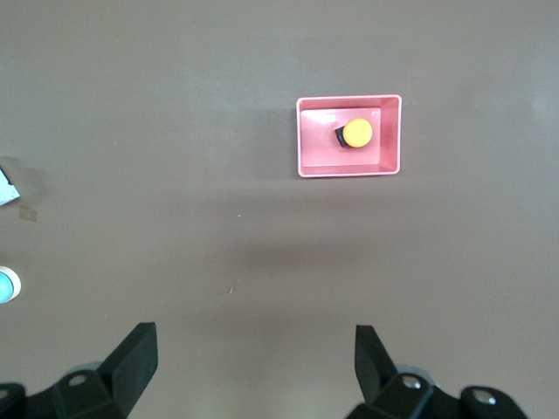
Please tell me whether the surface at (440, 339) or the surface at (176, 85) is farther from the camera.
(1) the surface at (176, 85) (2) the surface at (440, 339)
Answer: 2
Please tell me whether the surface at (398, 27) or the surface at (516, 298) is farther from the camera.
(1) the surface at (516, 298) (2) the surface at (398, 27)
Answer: 1
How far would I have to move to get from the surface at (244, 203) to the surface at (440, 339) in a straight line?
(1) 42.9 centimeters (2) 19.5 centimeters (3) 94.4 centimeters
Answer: 1
